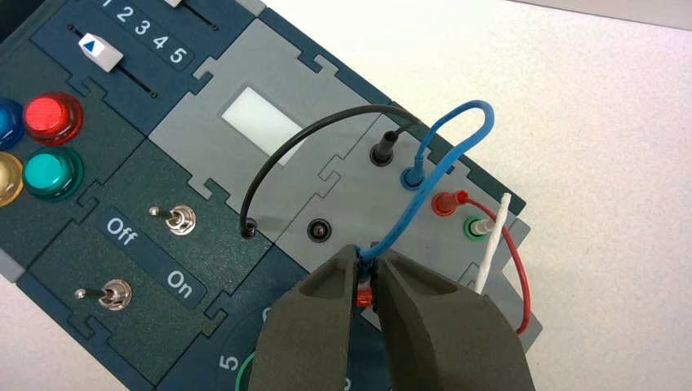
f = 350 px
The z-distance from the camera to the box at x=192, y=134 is 20.3 cm.
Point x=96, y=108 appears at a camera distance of 20.4 cm.
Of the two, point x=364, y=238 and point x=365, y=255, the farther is point x=364, y=238.
